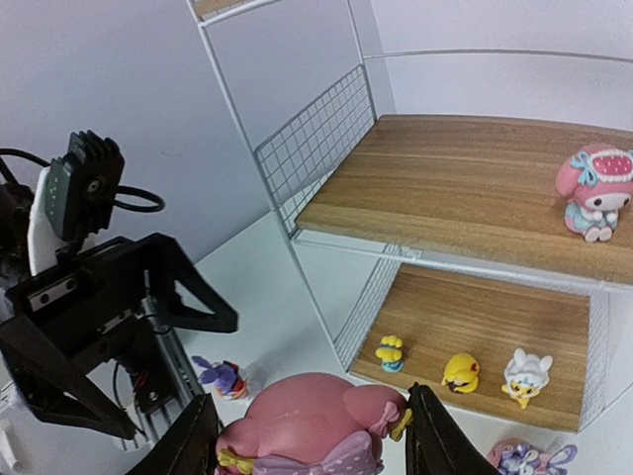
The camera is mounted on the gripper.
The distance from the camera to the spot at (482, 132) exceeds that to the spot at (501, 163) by 42 millimeters.
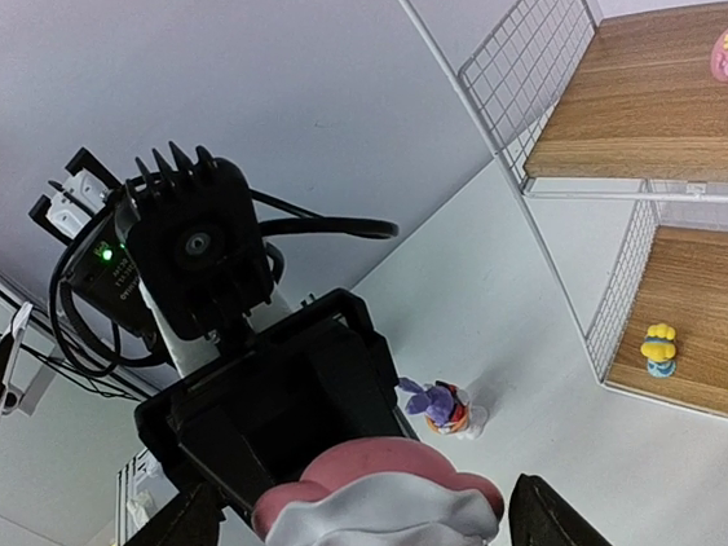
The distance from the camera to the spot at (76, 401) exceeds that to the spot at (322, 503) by 905 millimeters.
